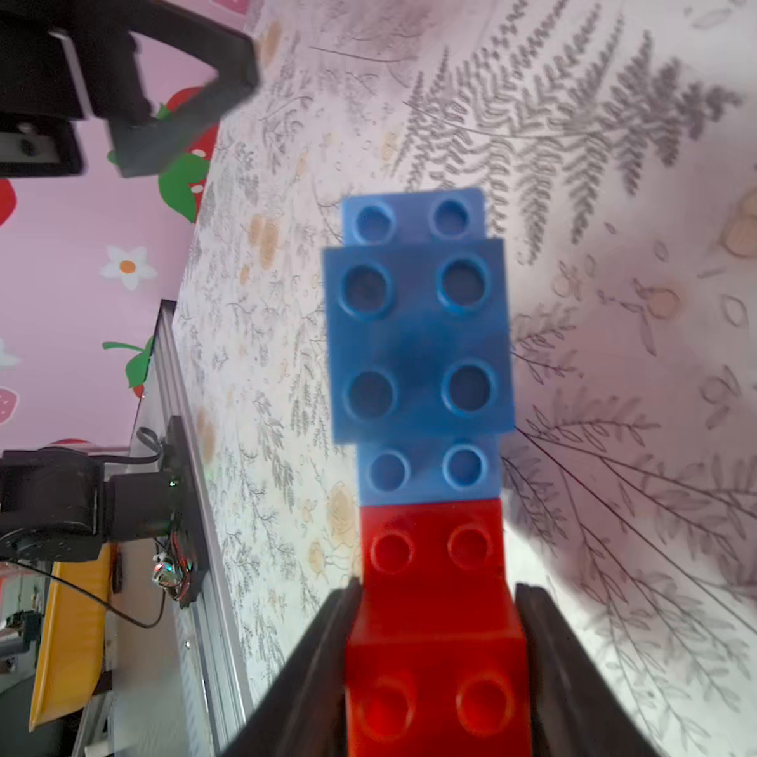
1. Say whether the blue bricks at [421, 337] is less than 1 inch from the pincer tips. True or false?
False.
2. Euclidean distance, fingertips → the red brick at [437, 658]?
Roughly 2.5 centimeters.
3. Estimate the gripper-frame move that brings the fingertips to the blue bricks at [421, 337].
Left by 0.8 centimeters, up by 5.7 centimeters, forward by 1.4 centimeters.
